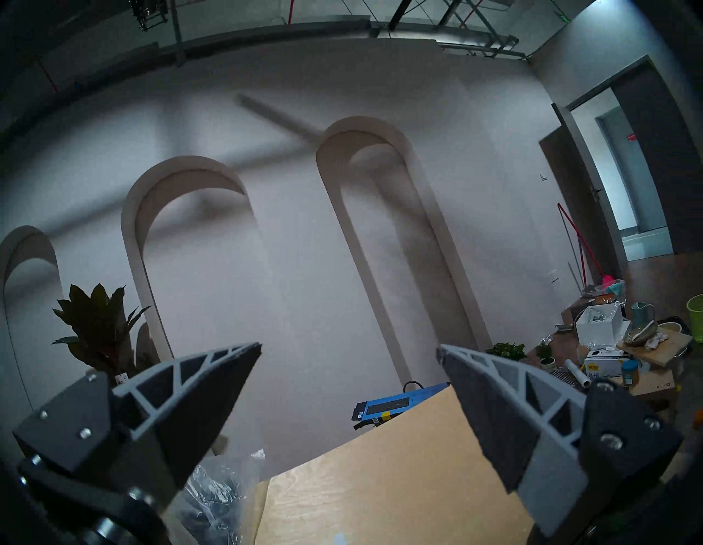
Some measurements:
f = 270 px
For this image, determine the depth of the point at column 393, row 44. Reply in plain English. Looks like 2.3 m.
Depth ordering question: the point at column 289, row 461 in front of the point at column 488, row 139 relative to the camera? yes
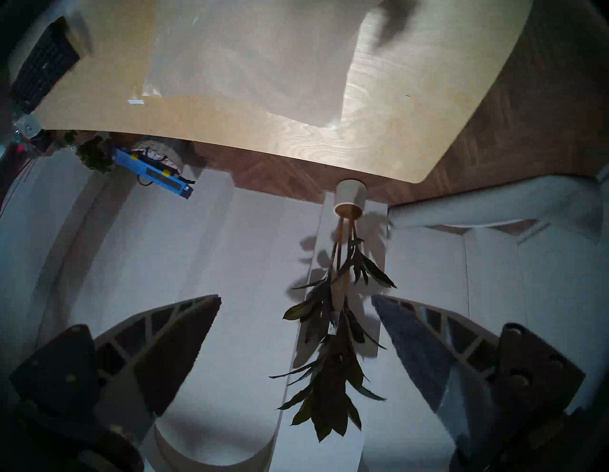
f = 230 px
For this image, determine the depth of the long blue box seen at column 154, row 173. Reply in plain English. Looks like 1.4 m.
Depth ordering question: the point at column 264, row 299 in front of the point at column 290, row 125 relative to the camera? no
